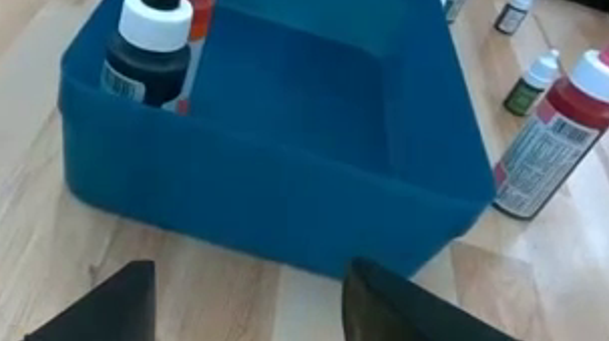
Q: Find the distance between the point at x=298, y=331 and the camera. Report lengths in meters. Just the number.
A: 0.280
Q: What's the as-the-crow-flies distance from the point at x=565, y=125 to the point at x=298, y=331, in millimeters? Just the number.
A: 182
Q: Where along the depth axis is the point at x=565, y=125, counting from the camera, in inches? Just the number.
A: 14.2
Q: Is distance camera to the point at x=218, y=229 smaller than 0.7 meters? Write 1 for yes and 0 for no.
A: 1
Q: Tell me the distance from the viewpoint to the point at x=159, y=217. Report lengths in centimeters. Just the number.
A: 29.0
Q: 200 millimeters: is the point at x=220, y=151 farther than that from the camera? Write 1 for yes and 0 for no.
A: 1
